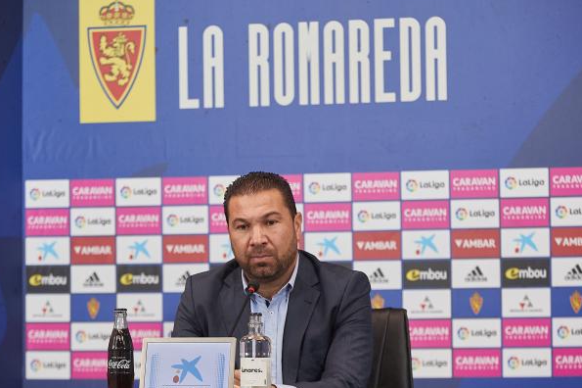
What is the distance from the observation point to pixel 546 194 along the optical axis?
7.07 metres

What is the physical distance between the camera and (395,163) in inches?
285

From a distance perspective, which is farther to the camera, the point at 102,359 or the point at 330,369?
the point at 102,359

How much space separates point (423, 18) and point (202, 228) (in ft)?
4.52

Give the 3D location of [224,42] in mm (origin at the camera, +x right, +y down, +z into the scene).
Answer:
(-305, -693, 7408)

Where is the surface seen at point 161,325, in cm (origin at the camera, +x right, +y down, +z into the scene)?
(-59, 60, 739)

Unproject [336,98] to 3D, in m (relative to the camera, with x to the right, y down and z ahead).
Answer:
(0.21, -0.43, 7.31)

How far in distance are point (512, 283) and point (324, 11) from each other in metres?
1.49

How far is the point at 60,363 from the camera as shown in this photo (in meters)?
7.46

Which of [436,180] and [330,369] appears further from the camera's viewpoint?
[436,180]

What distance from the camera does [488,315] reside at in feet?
23.3

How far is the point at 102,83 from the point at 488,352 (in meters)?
2.16

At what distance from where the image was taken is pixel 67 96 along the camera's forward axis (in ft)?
24.8

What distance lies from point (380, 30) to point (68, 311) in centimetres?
193

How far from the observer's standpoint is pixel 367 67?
7.27 m

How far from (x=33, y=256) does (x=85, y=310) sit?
0.36 m

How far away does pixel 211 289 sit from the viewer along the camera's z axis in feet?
14.7

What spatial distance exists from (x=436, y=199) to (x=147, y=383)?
3686 mm

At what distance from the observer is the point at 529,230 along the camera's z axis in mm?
7065

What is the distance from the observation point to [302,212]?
7.30 m

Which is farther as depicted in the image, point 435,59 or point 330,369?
point 435,59
